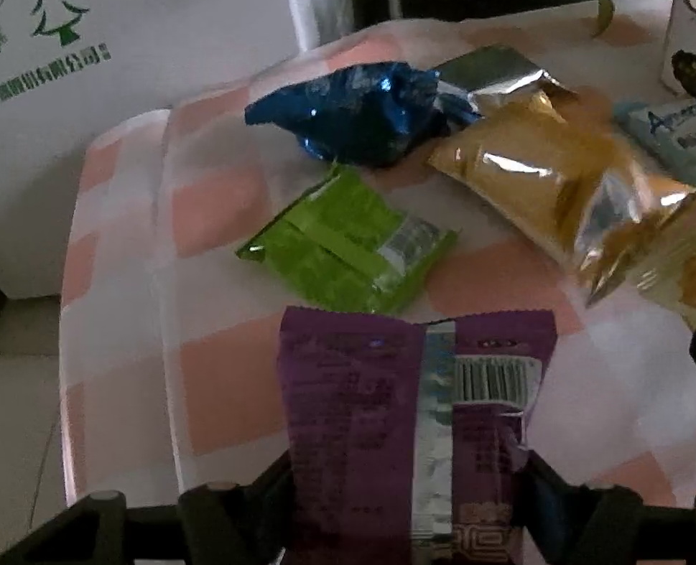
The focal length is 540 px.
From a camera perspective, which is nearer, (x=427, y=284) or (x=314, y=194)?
(x=427, y=284)

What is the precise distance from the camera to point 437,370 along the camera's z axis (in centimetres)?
14.6

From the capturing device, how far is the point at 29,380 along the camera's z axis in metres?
0.617

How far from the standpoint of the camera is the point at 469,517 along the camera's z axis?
11.2 cm

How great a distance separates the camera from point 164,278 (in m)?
0.265

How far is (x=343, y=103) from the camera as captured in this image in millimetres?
240

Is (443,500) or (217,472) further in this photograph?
(217,472)

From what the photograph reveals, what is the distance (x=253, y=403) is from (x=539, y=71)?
242mm

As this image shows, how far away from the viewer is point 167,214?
295 millimetres

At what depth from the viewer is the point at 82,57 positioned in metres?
0.375

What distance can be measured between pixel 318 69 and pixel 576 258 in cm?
23.6

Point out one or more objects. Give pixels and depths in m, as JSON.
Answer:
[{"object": "purple snack packet", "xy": [419, 419], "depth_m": 0.132}, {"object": "pink-and-white checked tablecloth", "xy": [218, 369], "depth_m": 0.225}]

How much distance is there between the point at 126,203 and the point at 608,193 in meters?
0.273

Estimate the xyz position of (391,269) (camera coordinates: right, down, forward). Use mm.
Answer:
(18, -6, 227)

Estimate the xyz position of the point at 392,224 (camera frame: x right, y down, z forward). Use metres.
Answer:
(0.020, -0.026, 0.240)

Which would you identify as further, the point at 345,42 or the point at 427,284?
the point at 345,42

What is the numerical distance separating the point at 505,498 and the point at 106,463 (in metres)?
0.173

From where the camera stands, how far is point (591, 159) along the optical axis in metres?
0.201
